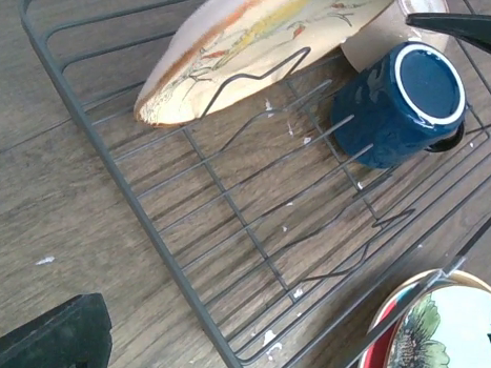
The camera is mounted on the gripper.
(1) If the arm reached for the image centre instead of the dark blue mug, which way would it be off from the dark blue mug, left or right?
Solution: Left.
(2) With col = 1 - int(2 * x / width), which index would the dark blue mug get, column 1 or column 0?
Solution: Column 0.
